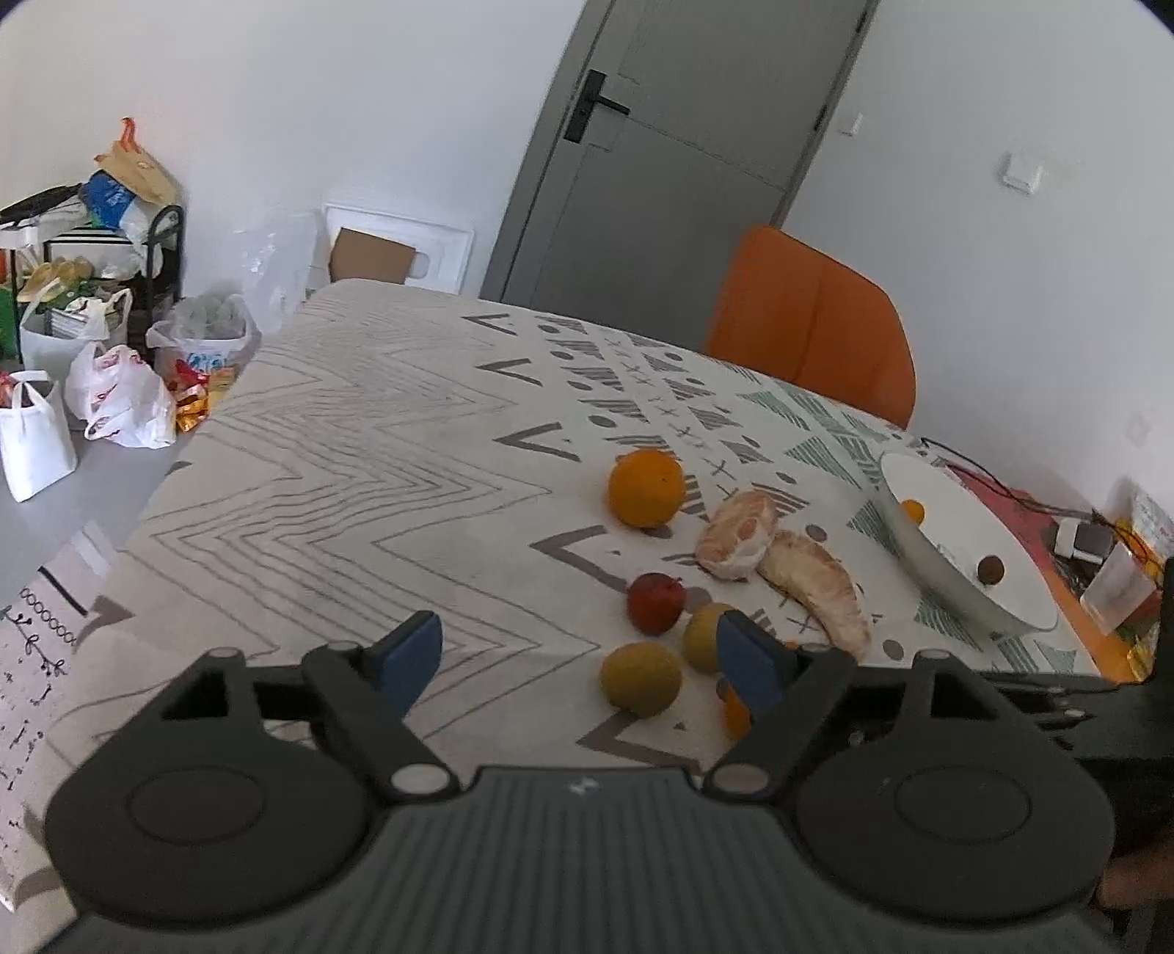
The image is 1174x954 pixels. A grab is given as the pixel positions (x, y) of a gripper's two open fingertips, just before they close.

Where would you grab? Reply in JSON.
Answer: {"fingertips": [[632, 639], [643, 735]]}

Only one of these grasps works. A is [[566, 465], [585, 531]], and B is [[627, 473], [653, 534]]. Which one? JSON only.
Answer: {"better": "B", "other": "misses"}

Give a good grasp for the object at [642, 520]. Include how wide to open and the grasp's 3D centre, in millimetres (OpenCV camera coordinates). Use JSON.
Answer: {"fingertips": [[597, 463], [685, 545]], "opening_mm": 65, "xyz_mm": [28, 6, 271]}

